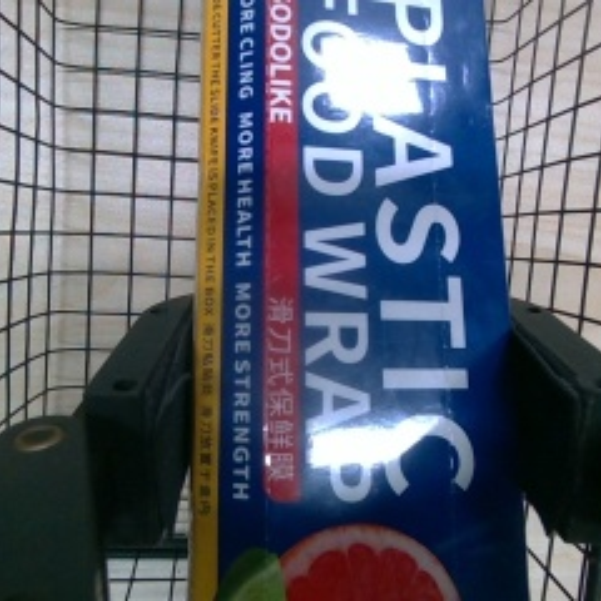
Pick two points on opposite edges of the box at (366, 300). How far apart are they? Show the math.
Actual size ≈ 4.5 cm
Edge pixels: (199, 300), (507, 300)
Size in pixels = 507 − 199 = 308 px
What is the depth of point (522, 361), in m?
0.080
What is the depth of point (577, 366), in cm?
7.4
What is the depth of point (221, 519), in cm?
7.2
